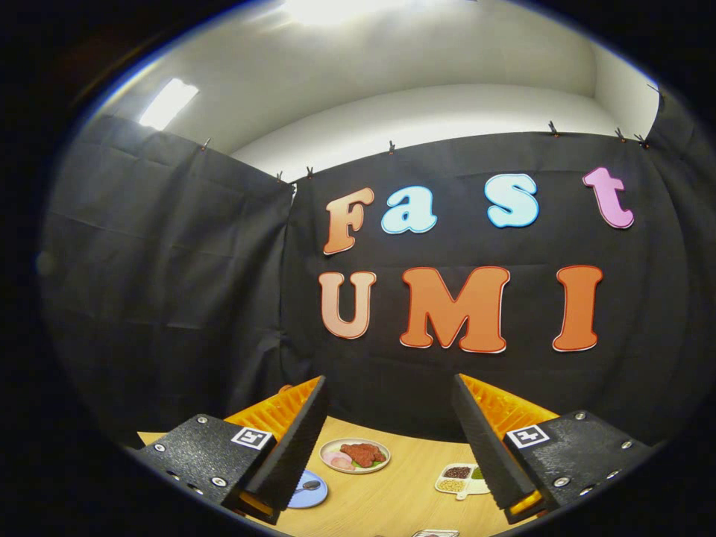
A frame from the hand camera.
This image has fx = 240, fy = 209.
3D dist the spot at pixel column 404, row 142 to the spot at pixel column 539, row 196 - 77 centimetres.
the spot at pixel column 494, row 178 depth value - 71 centimetres.
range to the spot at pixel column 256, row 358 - 101 centimetres.
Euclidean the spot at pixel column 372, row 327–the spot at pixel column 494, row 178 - 76 centimetres.
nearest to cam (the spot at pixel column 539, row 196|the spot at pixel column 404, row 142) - The spot at pixel column 539, row 196.
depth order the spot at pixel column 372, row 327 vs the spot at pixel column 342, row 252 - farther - The spot at pixel column 342, row 252.
